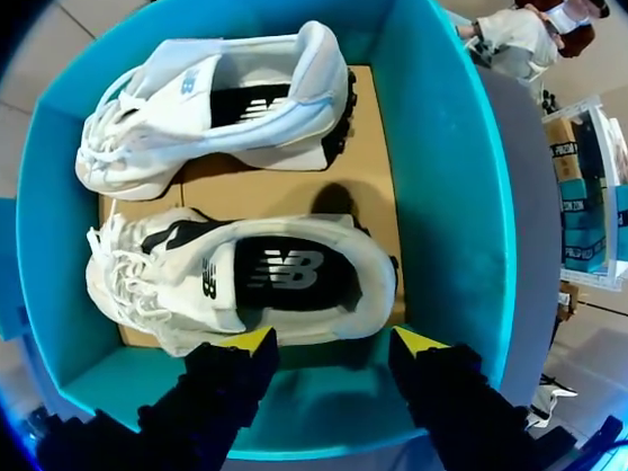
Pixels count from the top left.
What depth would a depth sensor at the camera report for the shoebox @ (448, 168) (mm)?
122mm

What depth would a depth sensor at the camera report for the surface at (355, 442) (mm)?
85mm

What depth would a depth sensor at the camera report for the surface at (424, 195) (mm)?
158mm

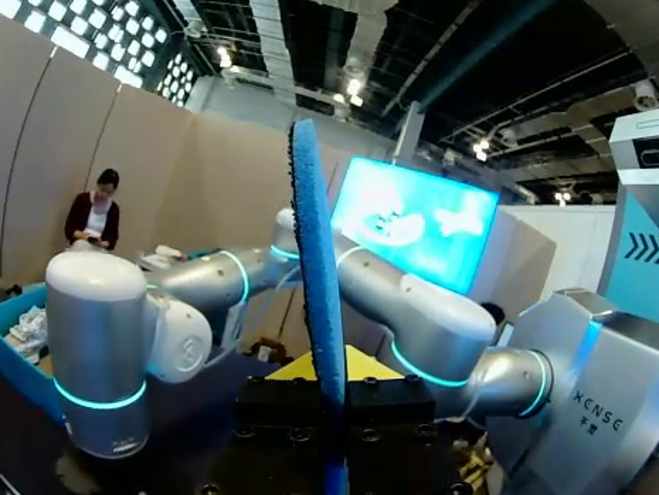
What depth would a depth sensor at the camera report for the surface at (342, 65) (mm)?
5587mm

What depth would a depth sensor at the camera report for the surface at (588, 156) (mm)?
4104mm

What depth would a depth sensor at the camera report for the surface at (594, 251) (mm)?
1939mm

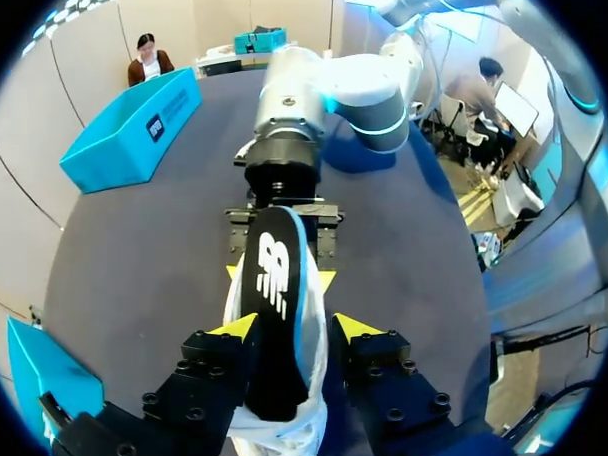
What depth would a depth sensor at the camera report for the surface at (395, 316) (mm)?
242mm

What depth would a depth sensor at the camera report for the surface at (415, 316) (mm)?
241mm

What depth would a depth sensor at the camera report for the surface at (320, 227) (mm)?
229mm

